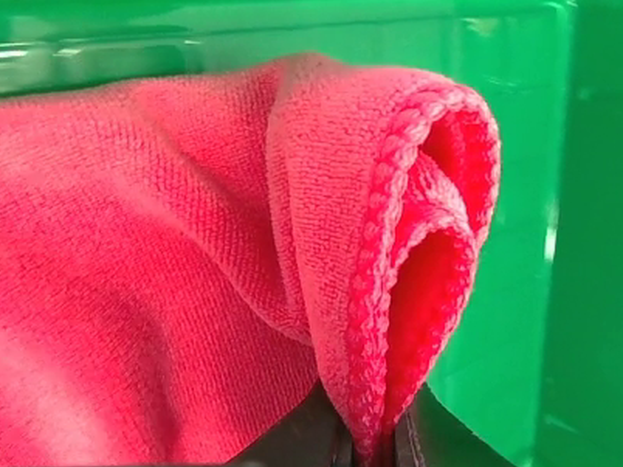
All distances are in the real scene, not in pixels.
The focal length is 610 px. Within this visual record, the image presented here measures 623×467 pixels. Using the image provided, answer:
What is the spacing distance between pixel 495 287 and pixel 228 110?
0.467 ft

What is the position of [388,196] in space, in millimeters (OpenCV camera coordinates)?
(11, -5, 89)

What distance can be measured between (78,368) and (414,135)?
88mm

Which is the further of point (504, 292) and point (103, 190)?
point (504, 292)

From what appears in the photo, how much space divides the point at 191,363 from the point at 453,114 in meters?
0.078

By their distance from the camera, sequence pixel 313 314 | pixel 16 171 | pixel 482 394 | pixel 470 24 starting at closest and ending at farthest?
1. pixel 313 314
2. pixel 16 171
3. pixel 470 24
4. pixel 482 394

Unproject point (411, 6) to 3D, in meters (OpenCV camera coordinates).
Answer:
(0.028, -0.063, 0.175)

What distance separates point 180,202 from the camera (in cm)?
12.8

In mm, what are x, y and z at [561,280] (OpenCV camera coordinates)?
(105, 19, 245)

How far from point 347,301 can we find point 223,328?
0.052 meters

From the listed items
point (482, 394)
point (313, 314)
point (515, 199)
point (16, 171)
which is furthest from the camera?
point (482, 394)

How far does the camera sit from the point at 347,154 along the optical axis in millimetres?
95

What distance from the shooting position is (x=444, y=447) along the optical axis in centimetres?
8.2

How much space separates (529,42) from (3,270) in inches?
6.82

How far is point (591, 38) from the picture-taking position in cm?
21.2

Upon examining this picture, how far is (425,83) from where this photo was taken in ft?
0.323

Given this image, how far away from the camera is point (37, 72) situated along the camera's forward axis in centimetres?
12.9

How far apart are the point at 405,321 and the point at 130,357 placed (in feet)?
0.209

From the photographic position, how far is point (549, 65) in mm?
217

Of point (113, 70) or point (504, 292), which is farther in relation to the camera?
point (504, 292)

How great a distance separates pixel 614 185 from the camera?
8.55 inches

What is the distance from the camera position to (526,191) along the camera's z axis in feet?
0.747
